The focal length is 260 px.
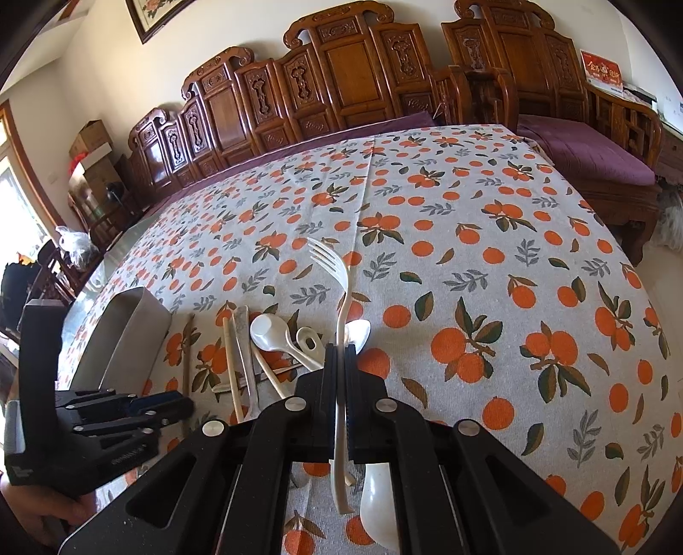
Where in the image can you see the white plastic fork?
[342, 315]

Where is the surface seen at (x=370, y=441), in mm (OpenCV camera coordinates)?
(9, 45, 68)

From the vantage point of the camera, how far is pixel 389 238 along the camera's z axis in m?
0.256

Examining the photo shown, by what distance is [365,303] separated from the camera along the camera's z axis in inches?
8.37

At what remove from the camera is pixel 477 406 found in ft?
0.433

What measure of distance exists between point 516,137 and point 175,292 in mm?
646

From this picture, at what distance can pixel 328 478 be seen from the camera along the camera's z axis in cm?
12.9

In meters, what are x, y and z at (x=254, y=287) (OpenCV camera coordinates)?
(-0.092, 0.000, 0.271)

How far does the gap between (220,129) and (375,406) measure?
156.3cm

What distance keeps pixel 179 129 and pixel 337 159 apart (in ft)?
4.682

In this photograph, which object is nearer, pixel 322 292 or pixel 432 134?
pixel 322 292

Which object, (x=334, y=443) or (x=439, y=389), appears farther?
(x=439, y=389)

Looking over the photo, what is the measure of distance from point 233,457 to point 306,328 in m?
0.136

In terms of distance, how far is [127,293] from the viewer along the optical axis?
279 mm

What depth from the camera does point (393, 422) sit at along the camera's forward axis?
0.231ft

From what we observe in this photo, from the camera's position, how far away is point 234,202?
0.476 metres

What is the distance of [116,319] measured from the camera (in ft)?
0.931
